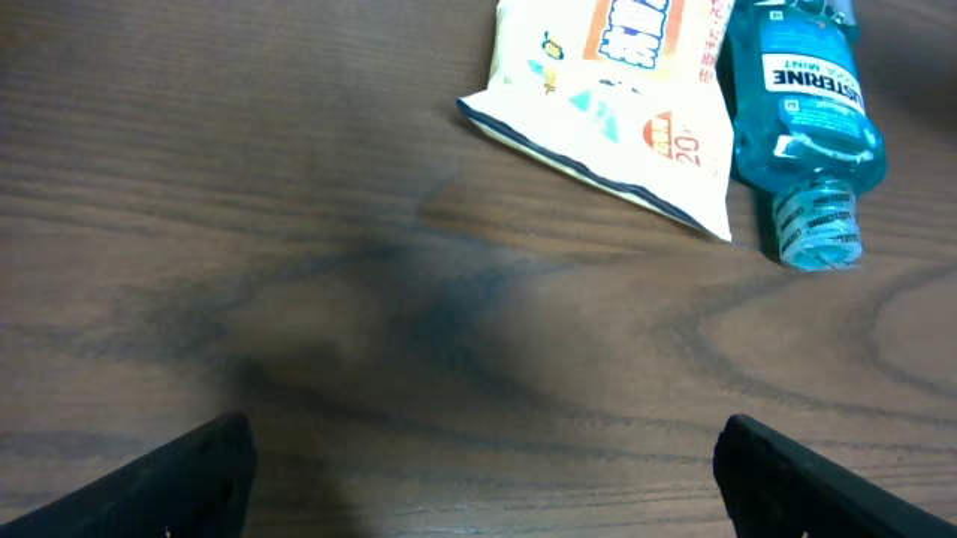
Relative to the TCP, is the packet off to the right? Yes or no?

Yes

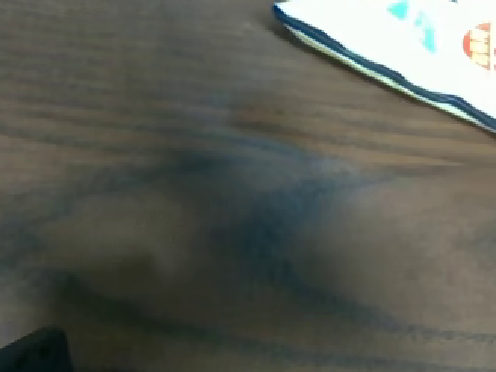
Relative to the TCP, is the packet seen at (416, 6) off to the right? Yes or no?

Yes

